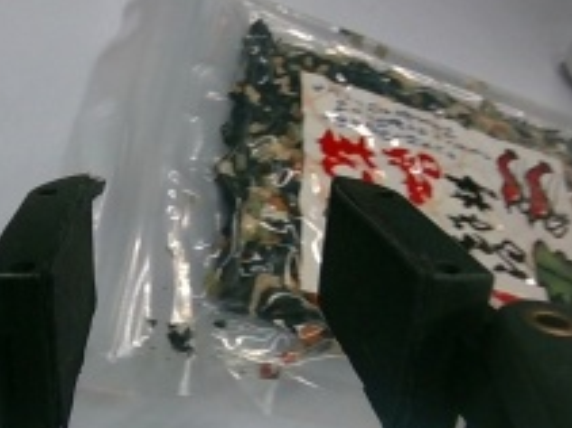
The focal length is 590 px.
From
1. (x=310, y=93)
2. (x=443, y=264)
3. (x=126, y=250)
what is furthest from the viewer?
(x=310, y=93)

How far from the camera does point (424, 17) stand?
33.2 cm

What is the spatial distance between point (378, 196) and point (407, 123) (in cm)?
14.0

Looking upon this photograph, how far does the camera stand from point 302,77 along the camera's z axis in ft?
0.765

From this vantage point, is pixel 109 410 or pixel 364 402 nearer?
pixel 109 410

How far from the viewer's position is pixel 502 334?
0.080 meters

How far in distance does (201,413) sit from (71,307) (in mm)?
78

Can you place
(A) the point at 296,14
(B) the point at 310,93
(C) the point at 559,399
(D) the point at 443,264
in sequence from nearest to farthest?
(C) the point at 559,399 < (D) the point at 443,264 < (B) the point at 310,93 < (A) the point at 296,14

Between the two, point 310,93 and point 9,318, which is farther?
point 310,93

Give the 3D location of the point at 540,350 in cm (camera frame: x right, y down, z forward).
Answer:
(3.0, 1.6, 7.5)

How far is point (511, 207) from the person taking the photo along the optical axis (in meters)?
0.238

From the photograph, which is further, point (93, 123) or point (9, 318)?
point (93, 123)

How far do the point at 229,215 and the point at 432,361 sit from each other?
0.101 metres

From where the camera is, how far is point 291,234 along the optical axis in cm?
18.3

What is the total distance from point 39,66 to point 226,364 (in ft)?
0.411

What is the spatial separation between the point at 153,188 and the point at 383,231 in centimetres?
9.8

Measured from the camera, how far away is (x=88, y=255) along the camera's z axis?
100mm

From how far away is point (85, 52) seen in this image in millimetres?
212

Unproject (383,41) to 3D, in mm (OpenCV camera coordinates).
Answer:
(45, -82, 301)

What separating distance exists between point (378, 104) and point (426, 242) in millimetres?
157

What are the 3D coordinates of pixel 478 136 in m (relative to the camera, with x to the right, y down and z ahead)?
(0.076, -0.031, 0.260)

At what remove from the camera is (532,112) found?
0.964 ft

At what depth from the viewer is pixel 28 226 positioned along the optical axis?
0.086m
